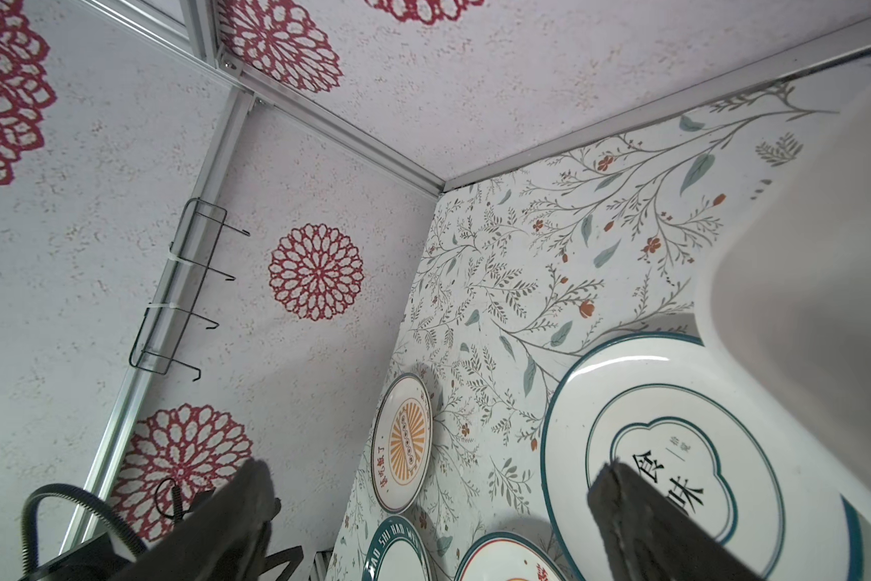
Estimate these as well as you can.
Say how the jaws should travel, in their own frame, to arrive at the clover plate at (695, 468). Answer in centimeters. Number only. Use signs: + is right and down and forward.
[+16.4, +10.5, +8.7]
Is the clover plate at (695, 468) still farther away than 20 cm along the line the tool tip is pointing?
no
